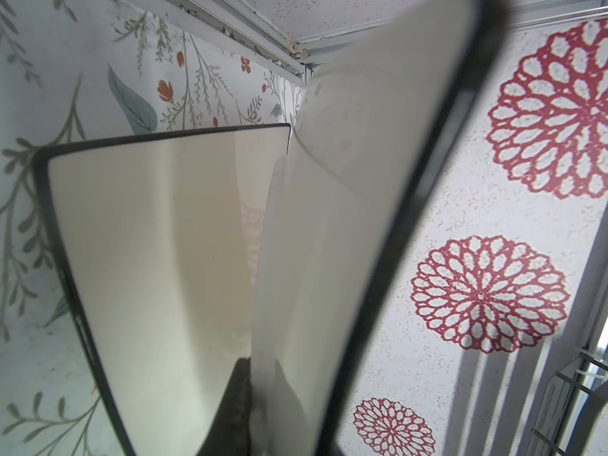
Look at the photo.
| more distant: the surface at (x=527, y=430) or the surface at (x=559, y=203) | the surface at (x=527, y=430) |
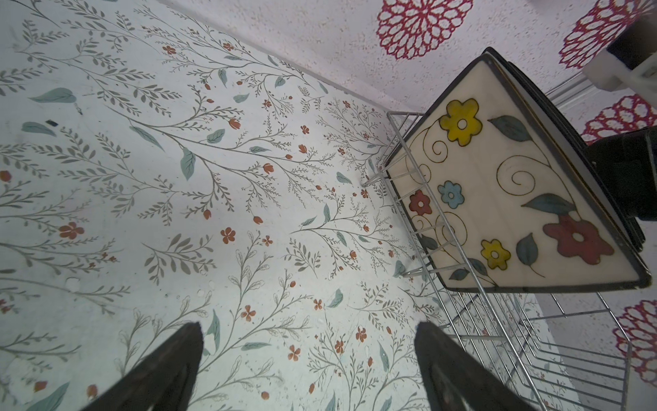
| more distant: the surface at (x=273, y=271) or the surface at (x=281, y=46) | the surface at (x=281, y=46) |
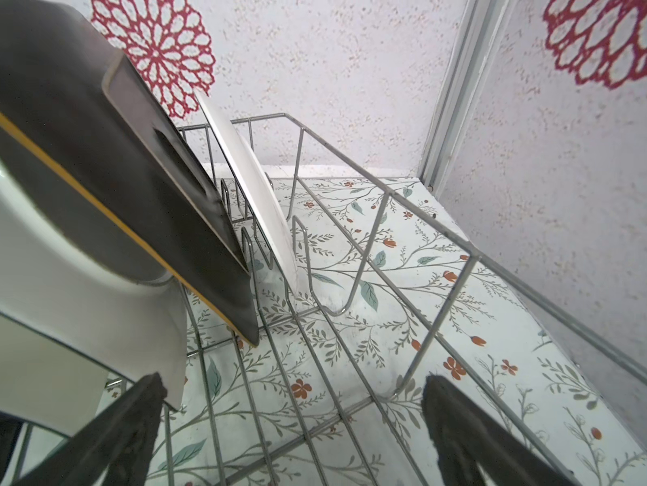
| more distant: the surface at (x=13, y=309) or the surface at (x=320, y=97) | the surface at (x=320, y=97) |
